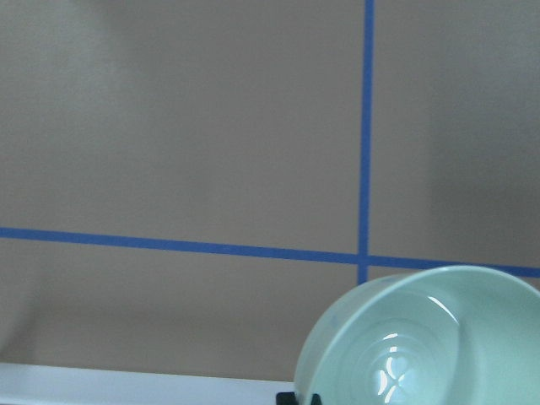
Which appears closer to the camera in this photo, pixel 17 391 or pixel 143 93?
pixel 17 391

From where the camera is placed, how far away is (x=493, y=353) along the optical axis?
19.8 cm

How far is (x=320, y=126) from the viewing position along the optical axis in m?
0.39

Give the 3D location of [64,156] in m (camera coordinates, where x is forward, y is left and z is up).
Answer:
(0.381, 0.200, 0.047)

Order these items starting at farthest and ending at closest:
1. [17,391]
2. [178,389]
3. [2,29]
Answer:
1. [2,29]
2. [178,389]
3. [17,391]

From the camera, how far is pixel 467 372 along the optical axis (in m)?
0.20

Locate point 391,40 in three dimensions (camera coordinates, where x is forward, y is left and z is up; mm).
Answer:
(400, -123, 168)

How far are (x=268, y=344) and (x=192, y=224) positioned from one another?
0.438 ft

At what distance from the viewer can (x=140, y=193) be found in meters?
0.38

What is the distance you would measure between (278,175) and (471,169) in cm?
19.1

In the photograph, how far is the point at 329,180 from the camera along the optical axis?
0.38m

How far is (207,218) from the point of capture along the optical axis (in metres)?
0.38

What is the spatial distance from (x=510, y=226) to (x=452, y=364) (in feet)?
0.76

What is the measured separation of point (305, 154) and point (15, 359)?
1.088 feet

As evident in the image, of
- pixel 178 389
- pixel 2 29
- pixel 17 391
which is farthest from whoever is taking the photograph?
pixel 2 29

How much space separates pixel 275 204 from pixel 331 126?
96mm

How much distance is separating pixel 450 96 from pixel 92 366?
17.01 inches

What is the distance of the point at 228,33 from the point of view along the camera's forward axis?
397mm

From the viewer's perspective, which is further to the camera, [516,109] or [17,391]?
[516,109]

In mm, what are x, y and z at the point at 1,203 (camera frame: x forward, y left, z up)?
(375, 258, 1)

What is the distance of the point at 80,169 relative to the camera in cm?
38.0

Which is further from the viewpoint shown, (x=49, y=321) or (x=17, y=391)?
(x=49, y=321)

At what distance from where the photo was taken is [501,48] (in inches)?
15.79
